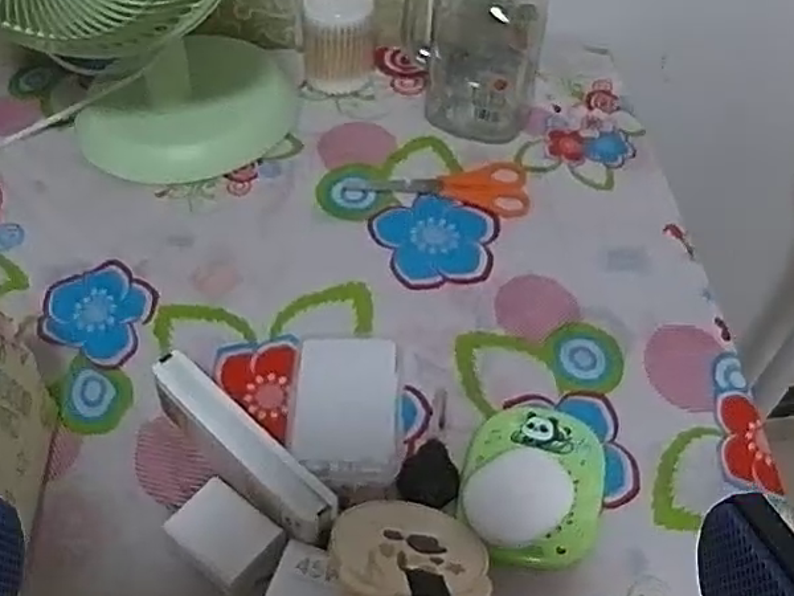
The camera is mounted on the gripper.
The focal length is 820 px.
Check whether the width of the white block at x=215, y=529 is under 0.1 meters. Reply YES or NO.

YES

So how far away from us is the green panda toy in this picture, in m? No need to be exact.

0.39

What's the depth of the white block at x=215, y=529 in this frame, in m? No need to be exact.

0.37

